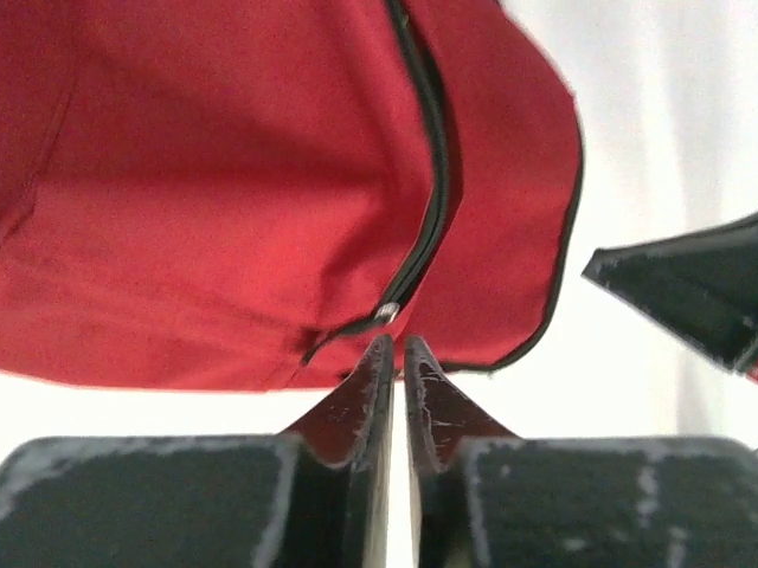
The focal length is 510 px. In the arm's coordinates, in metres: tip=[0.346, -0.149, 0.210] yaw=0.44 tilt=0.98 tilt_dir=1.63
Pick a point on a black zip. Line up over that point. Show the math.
Black zip: pixel (410, 275)
Going straight down, the gripper lands at: (287, 323)
Offset right in the image: about 0.047 m
Offset up in the image: about 0.022 m
Image right, in the arm's axes = (cos(yaw), sin(yaw)) = (cos(0.44), sin(0.44)) = (0.905, 0.426)
Image up, in the arm's axes = (-sin(yaw), cos(yaw)) = (-0.426, 0.905)
Move = offset right * image right + offset up * image up = 0.047 * (0.905, 0.426) + 0.022 * (-0.426, 0.905) = (0.033, 0.040) m
Target = tip + move = (0.346, -0.149) + (0.033, 0.040) = (0.379, -0.109) m
Distance to move = sqrt(0.033^2 + 0.040^2) = 0.052 m
Lined up before moving (within 0.02 m)? 0.052 >= 0.02, so no
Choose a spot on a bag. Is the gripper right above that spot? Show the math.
Bag: pixel (225, 186)
Going straight down, the gripper lands at: (287, 323)
Offset right in the image: about -0.031 m
Offset up in the image: about 0.061 m
Image right, in the arm's axes = (cos(yaw), sin(yaw)) = (cos(0.44), sin(0.44)) = (0.905, 0.426)
Image up, in the arm's axes = (-sin(yaw), cos(yaw)) = (-0.426, 0.905)
Move = offset right * image right + offset up * image up = -0.031 * (0.905, 0.426) + 0.061 * (-0.426, 0.905) = (-0.054, 0.042) m
Target = tip + move = (0.346, -0.149) + (-0.054, 0.042) = (0.292, -0.107) m
Distance to move = sqrt((-0.054)^2 + 0.042^2) = 0.068 m
Lined up (within 0.02 m)? 0.068 >= 0.02, so no
